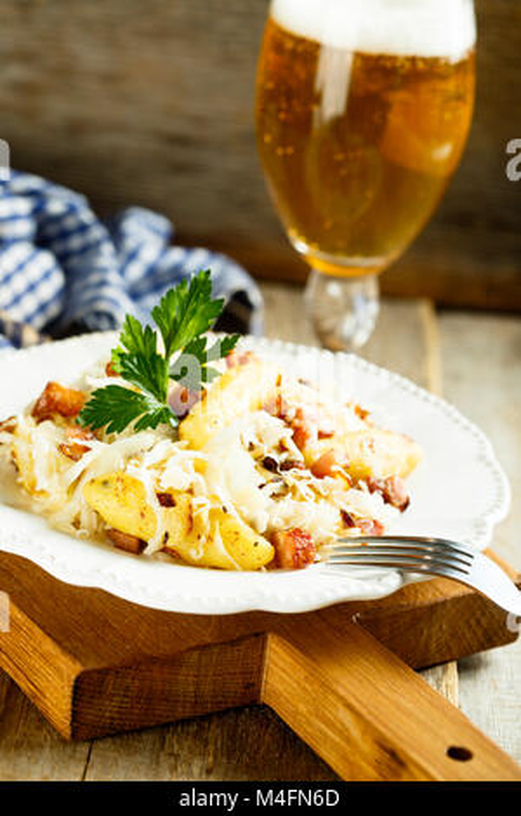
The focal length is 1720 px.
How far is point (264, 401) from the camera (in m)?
0.658
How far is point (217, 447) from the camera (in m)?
0.625
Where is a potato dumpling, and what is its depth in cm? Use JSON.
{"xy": [230, 400], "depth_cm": 64.3}
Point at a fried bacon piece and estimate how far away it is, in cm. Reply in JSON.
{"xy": [58, 401], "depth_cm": 65.5}
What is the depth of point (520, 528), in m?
0.791
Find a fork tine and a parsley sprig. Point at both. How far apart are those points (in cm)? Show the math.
Fork tine: pixel (402, 552), depth ≈ 60.3 cm
Parsley sprig: pixel (158, 367), depth ≈ 64.2 cm
Gap in the image plane ≈ 11.0 cm
Depth gap = 64.2 - 60.3 = 3.9 cm
Straight-line distance = √(gap in the image plane² + depth gap²) = √(11.0² + 3.9²) = 11.7 cm
